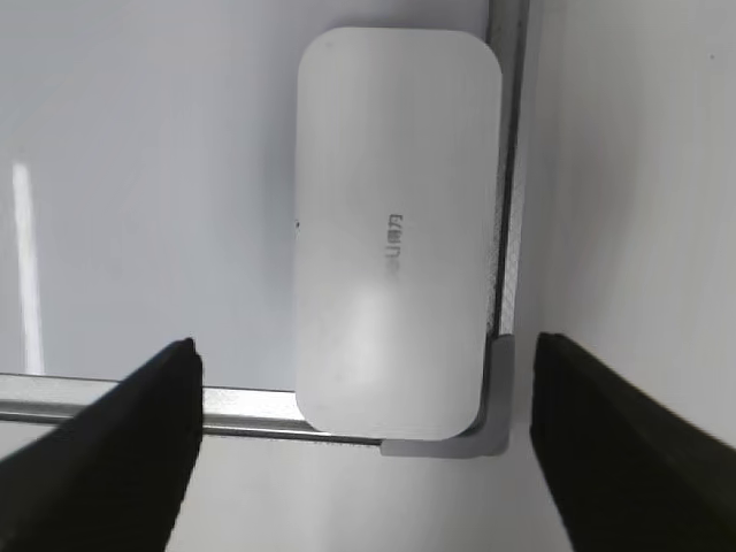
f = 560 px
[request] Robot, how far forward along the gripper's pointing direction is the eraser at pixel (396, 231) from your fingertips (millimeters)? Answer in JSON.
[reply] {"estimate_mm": 65}
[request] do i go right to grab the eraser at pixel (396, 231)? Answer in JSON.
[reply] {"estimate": true}
